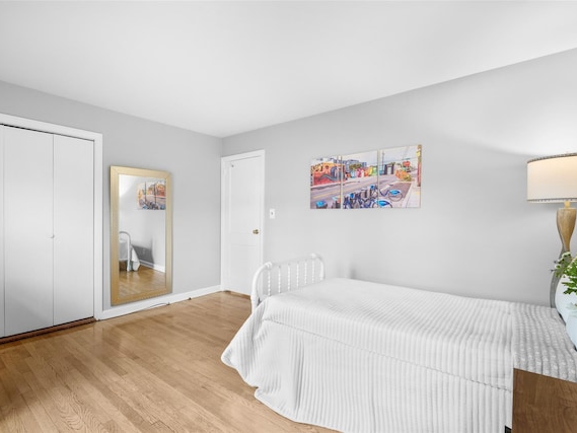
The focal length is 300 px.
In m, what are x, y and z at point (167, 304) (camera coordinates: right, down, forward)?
(-1.61, 1.17, 3.88)

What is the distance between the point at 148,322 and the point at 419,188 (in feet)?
10.3

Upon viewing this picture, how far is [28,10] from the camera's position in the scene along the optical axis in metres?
1.72

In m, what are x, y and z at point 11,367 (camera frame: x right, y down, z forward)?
(-2.16, 1.18, 2.24)

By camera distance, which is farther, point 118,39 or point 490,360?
point 118,39

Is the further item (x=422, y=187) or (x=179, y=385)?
(x=422, y=187)

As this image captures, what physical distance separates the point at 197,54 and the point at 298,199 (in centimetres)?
195

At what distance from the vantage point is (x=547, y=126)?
2241 mm

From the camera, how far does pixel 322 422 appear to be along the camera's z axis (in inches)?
68.7

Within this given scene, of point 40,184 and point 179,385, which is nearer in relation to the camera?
point 179,385

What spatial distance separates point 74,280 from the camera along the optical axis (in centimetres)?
307

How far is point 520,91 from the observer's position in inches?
91.8

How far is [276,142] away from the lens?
12.7 ft

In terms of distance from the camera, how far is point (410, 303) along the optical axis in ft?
7.01

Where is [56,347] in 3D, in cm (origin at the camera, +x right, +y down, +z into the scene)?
(-209, 118, 260)

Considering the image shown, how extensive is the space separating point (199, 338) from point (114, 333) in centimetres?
90

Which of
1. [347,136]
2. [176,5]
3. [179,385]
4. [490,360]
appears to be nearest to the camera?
[490,360]

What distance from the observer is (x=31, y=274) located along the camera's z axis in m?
2.79

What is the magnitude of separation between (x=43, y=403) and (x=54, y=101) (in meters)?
2.70

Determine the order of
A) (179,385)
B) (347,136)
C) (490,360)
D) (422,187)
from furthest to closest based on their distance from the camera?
(347,136) > (422,187) > (179,385) > (490,360)

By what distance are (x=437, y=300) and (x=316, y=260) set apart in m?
1.44

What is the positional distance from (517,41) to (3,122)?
4.19 m

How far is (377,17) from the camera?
1805 millimetres
